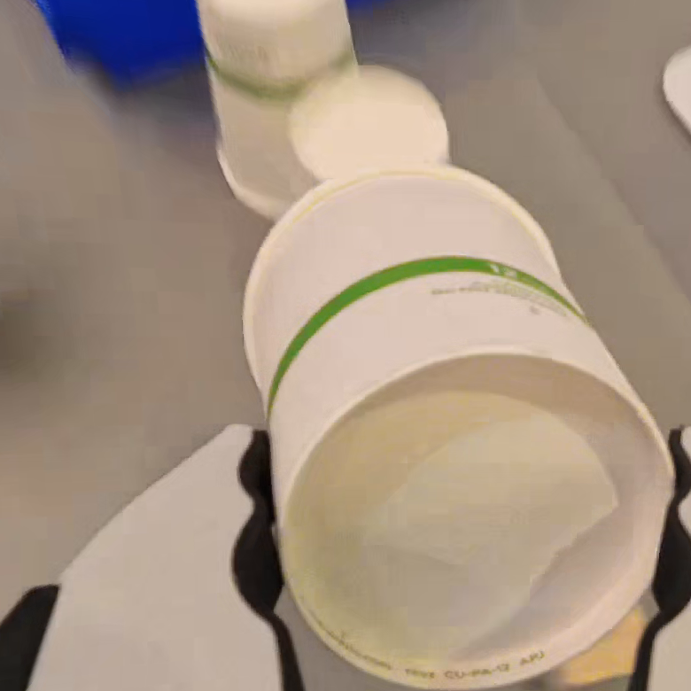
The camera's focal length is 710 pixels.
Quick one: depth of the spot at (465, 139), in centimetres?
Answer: 45.3 centimeters.
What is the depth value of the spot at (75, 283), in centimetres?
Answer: About 42.1 centimeters.
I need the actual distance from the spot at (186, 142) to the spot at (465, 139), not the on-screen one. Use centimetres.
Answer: Straight line: 16.1 centimeters.
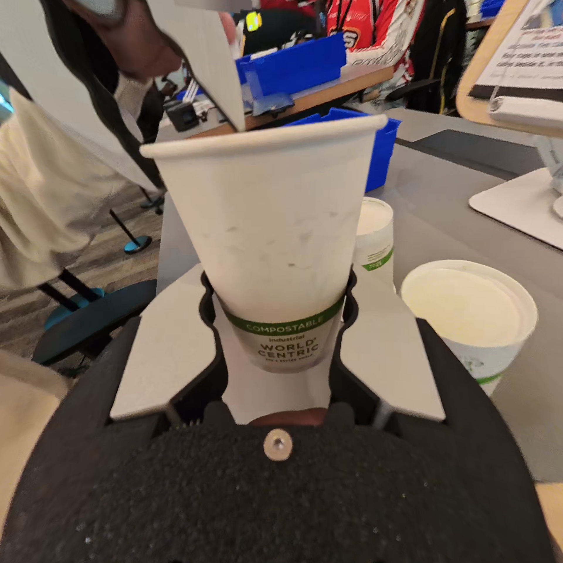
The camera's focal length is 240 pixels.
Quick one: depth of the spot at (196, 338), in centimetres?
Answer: 7.9 centimeters.
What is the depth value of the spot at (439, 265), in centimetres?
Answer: About 15.3 centimeters.
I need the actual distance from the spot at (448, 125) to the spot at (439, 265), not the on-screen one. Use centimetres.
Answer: Straight line: 62.4 centimeters.
